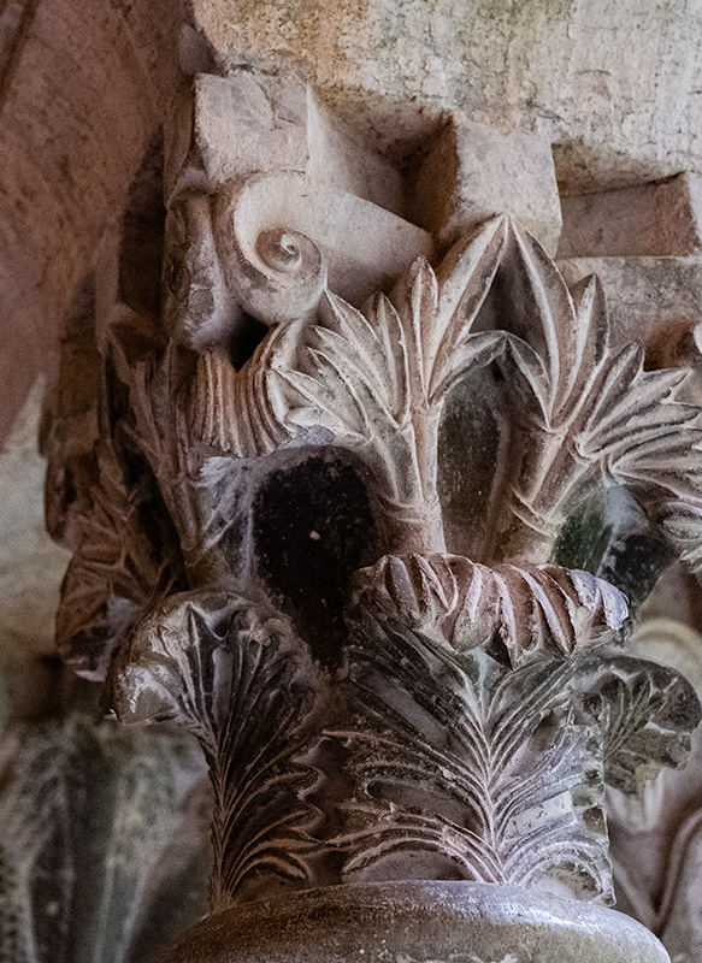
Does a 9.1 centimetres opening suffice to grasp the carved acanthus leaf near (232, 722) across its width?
No
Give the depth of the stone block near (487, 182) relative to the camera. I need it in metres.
That's 1.126 metres.
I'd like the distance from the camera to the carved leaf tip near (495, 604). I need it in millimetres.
Close to 1001 millimetres.
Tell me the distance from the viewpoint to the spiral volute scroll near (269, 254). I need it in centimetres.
It's roughly 104.3 centimetres from the lens.
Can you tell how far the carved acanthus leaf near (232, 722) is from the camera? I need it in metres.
1.129 metres.
